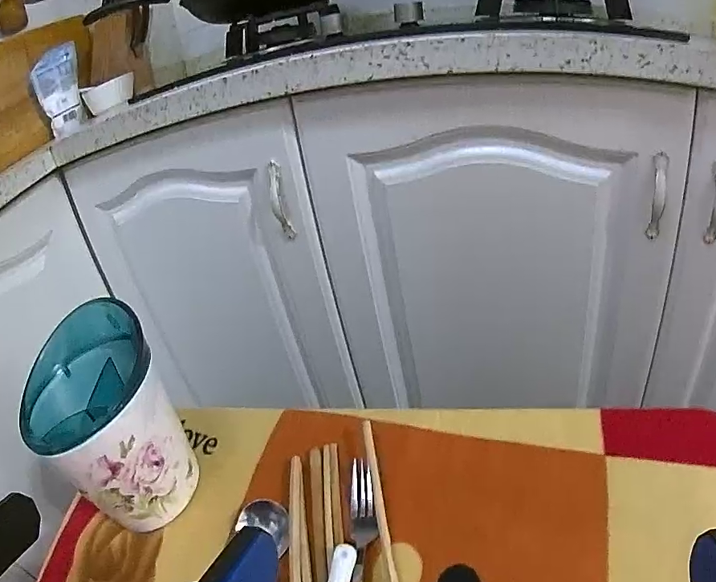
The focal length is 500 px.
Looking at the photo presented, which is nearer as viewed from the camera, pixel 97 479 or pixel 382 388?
pixel 97 479

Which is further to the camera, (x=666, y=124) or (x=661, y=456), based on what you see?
(x=666, y=124)

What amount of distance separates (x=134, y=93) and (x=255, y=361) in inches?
26.33

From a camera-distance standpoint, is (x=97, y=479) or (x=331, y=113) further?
(x=331, y=113)

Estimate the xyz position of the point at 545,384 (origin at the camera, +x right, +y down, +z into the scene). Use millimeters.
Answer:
(271, 134, 672)

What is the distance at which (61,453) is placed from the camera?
27.0cm

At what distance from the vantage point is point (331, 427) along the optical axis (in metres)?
0.385

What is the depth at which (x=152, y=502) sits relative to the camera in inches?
12.69

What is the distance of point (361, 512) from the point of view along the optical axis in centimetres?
30.9

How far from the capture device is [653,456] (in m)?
0.286

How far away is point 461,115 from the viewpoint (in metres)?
0.503

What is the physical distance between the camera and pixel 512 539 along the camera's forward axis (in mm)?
266

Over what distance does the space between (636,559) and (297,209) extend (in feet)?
1.776

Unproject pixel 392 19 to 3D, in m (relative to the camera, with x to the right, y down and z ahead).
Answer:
(0.040, -0.599, 0.971)

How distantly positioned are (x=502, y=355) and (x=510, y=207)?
0.227 metres

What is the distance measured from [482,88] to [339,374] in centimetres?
48.8

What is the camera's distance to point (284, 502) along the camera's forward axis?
0.334 m
